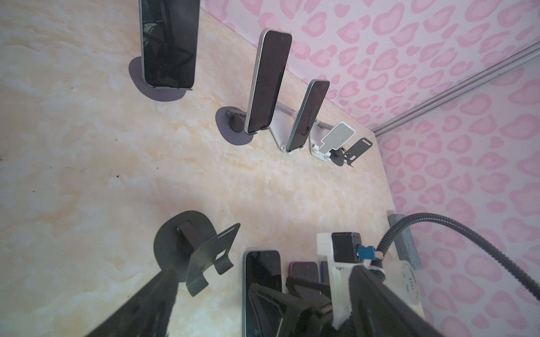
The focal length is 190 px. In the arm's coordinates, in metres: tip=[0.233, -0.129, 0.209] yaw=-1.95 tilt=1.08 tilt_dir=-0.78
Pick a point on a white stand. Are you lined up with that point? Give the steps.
White stand: at (325, 141)
Where the gripper would land if lowered vertically: (187, 273)
Offset right in the picture: about 0.305 m
Offset up in the picture: about 0.284 m
Picture right, in the arm's axes = (cos(yaw), sin(yaw)) = (cos(-1.95), sin(-1.95)) = (-0.370, -0.929)
Picture up, in the arm's axes = (-sin(yaw), cos(yaw)) = (0.929, -0.370)
Move = offset right * picture right + offset up * picture up = 0.305 * (-0.370, -0.929) + 0.284 * (0.929, -0.370) = (0.151, -0.388) m
New position = tip + move = (0.233, -0.129) + (0.151, -0.388) = (0.384, -0.517) m
Length of the move = sqrt(0.151^2 + (-0.388)^2) = 0.416 m
Lined up (within 0.02 m)? 0.416 >= 0.02, so no
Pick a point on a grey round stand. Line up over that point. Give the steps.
Grey round stand: at (162, 95)
Where the gripper would land if lowered vertically: (187, 273)
Offset right in the picture: about -0.065 m
Offset up in the picture: about 0.247 m
Picture right, in the arm's axes = (cos(yaw), sin(yaw)) = (cos(-1.95), sin(-1.95)) = (-0.370, -0.929)
Picture up, in the arm's axes = (-sin(yaw), cos(yaw)) = (0.929, -0.370)
Move = offset right * picture right + offset up * picture up = -0.065 * (-0.370, -0.929) + 0.247 * (0.929, -0.370) = (0.254, -0.031) m
New position = tip + move = (0.233, -0.129) + (0.254, -0.031) = (0.487, -0.160) m
Length of the move = sqrt(0.254^2 + (-0.031)^2) = 0.256 m
Already lined up (within 0.02 m)? 0.256 >= 0.02, so no
